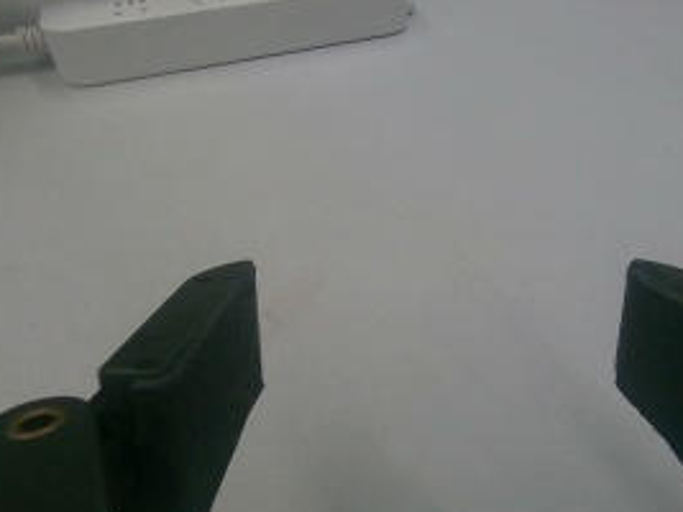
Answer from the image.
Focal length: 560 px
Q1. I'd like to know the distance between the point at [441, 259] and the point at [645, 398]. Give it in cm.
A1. approximately 12 cm

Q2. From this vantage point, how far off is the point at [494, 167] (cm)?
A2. approximately 24 cm

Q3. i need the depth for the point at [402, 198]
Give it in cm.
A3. approximately 23 cm

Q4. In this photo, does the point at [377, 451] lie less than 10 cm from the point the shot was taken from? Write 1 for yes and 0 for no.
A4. 0

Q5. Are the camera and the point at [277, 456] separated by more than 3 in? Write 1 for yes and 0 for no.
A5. 1

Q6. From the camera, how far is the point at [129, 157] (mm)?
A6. approximately 262 mm

